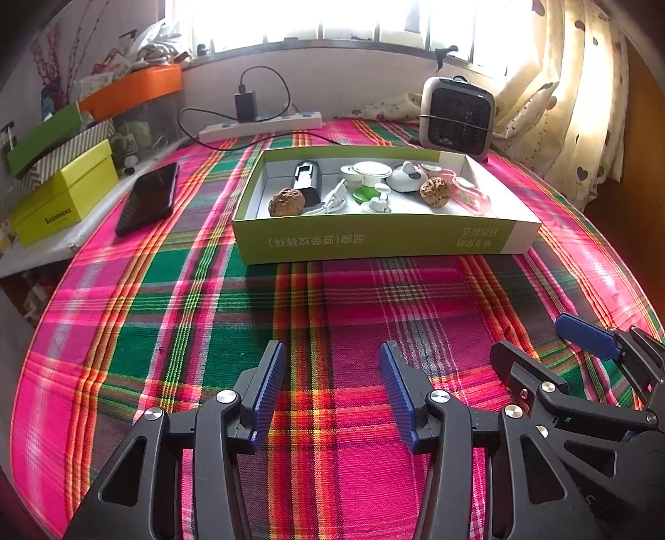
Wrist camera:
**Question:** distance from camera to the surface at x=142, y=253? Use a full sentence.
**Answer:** From the viewpoint of this photo, the surface at x=142, y=253 is 7.2 in away.

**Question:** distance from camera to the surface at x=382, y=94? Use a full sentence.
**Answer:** From the viewpoint of this photo, the surface at x=382, y=94 is 19.9 in away.

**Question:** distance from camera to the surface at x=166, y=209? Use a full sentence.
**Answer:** From the viewpoint of this photo, the surface at x=166, y=209 is 8.6 in away.

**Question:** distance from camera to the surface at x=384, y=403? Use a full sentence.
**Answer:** From the viewpoint of this photo, the surface at x=384, y=403 is 4.3 in away.

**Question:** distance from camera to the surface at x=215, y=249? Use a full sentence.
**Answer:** From the viewpoint of this photo, the surface at x=215, y=249 is 7.2 in away.

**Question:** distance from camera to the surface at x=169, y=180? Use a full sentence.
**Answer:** From the viewpoint of this photo, the surface at x=169, y=180 is 10.4 in away.

